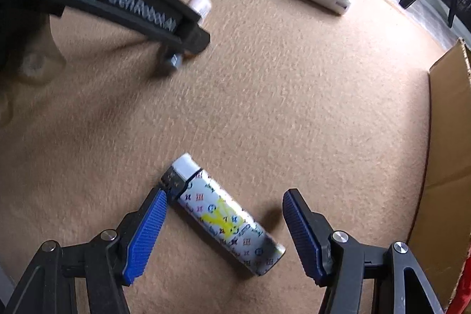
Query: what is distance of the patterned lighter to the camera
(in inches)
Result: Roughly 4.4 inches.
Query: Would you mind estimating how wide the patterned lighter is in inches?
Result: Roughly 0.9 inches.
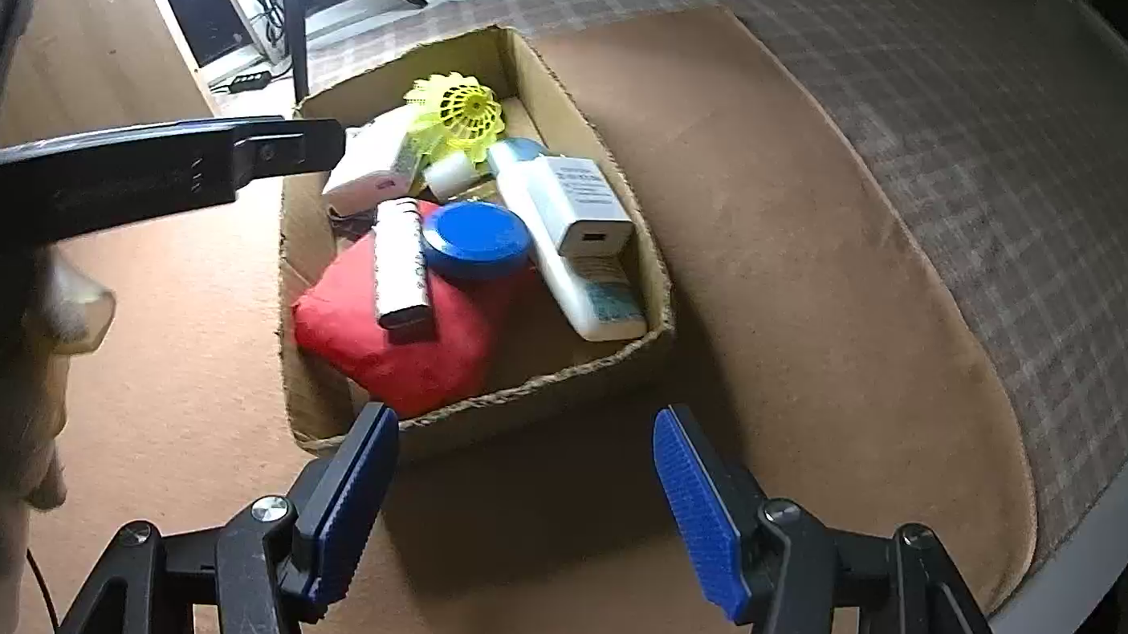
Query: what is distance of the patterned lighter to the camera
(in inches)
Result: Roughly 8.4 inches.
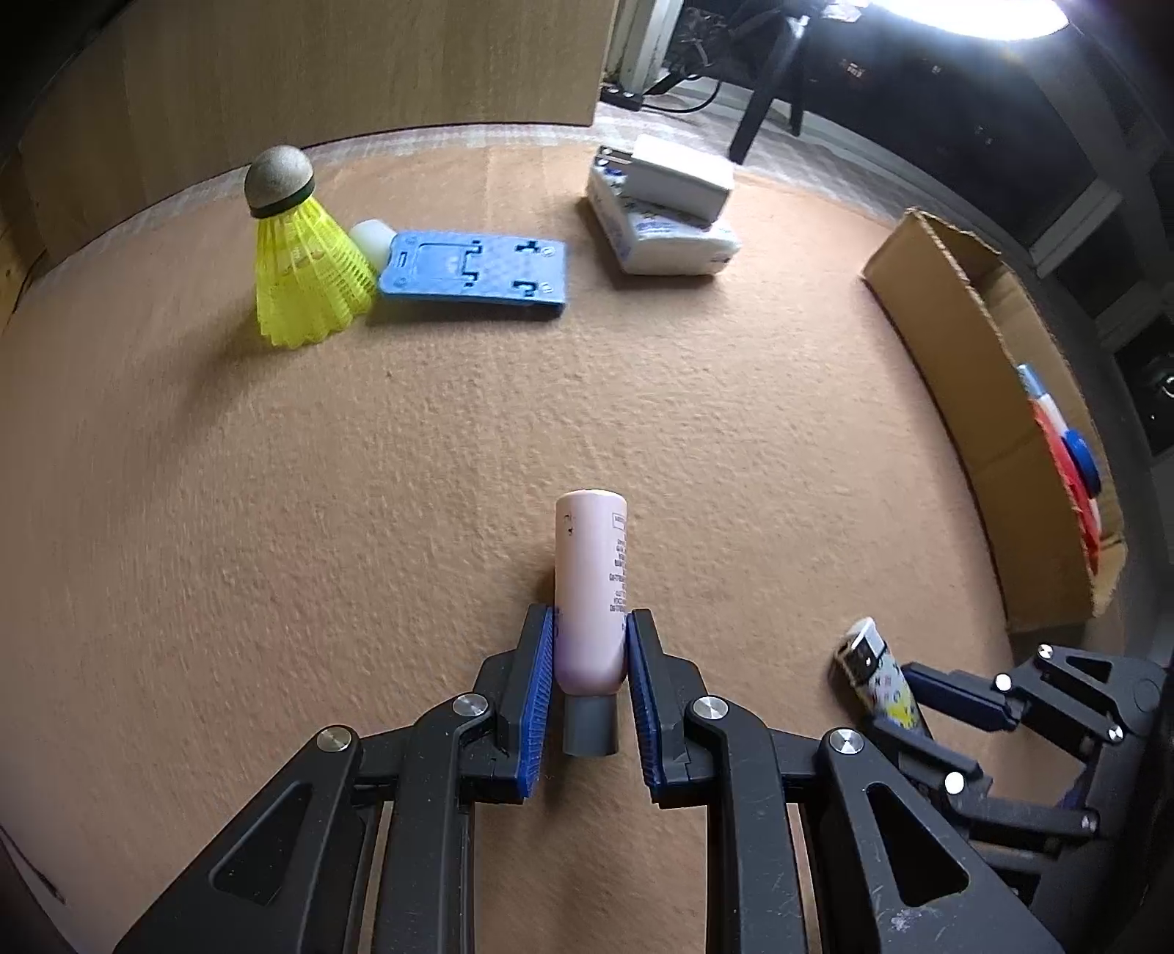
Query: what is distance of the tube to the camera
(in inches)
Result: Roughly 4.6 inches.
